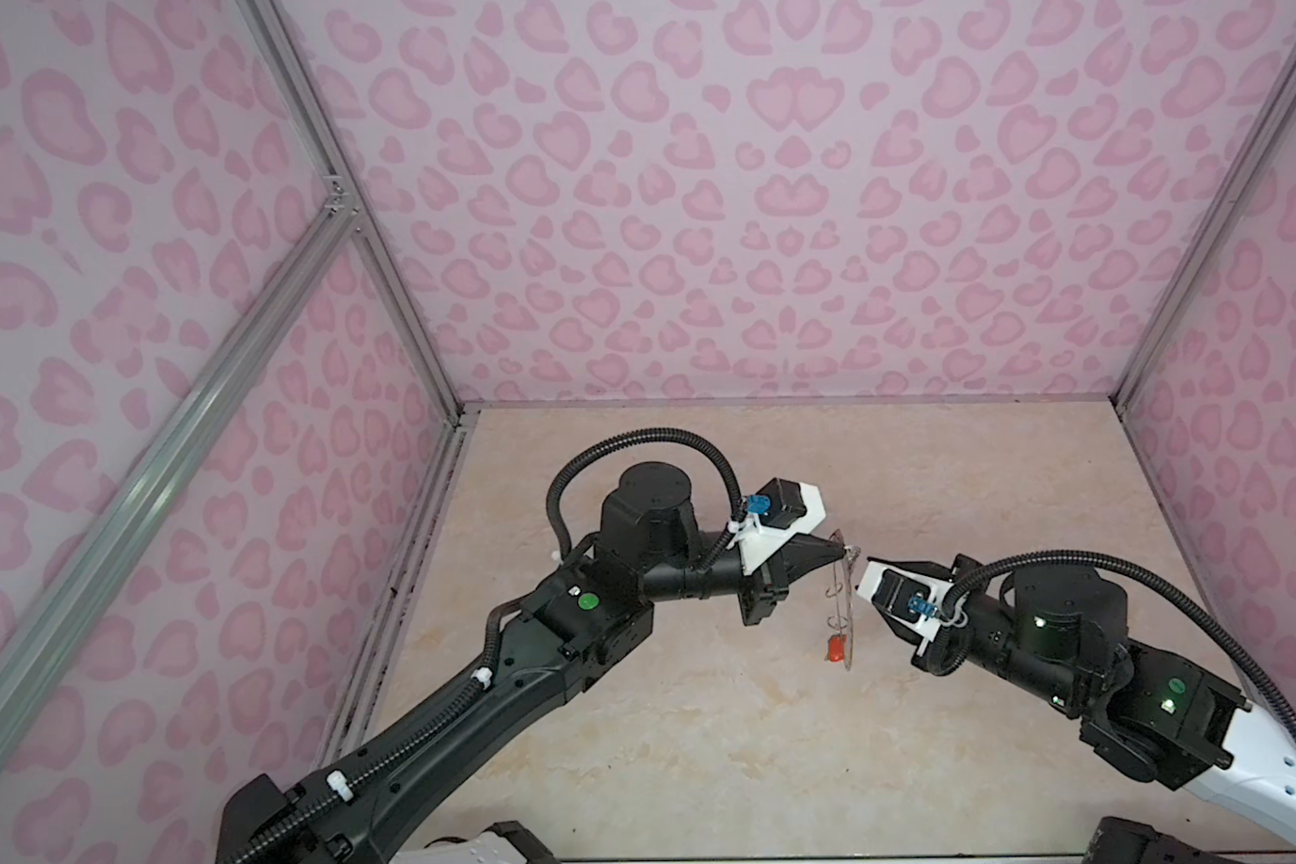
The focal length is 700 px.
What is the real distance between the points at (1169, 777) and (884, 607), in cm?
23.6
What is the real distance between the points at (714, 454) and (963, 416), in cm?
80.8
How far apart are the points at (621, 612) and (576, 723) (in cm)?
42.4
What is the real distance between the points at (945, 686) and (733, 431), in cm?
52.5
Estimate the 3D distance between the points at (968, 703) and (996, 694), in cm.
3.9
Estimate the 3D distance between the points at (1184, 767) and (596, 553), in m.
0.447
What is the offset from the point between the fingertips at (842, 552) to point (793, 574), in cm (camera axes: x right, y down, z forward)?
-4.6, 2.0, -0.6
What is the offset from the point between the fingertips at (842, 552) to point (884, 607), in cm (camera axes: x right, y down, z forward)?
3.2, 4.4, -3.7
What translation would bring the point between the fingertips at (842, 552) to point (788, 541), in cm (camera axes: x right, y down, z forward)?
-5.5, -1.9, -8.7
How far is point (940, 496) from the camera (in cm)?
110.4
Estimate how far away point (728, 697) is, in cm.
89.9
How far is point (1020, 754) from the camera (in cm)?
85.5
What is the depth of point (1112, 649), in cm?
48.9
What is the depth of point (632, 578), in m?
0.548
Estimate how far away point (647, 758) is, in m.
0.854
